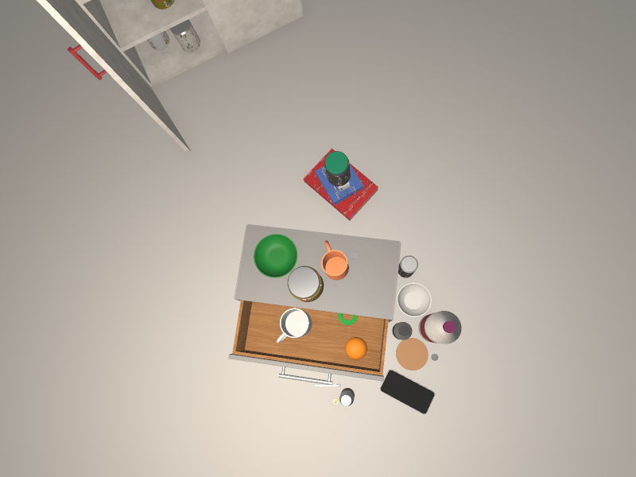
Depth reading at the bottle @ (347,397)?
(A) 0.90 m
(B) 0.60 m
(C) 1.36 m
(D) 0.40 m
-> C
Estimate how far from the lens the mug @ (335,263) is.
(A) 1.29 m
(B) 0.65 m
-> A
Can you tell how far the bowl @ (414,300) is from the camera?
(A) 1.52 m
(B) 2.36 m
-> A
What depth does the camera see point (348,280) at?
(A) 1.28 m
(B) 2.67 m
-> A
